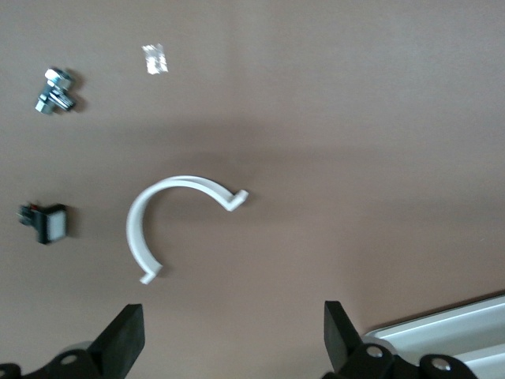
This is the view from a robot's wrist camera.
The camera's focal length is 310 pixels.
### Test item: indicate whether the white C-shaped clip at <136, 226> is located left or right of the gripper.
Left.

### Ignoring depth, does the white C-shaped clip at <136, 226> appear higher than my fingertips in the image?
Yes.

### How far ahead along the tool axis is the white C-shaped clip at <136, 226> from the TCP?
About 9.8 inches.

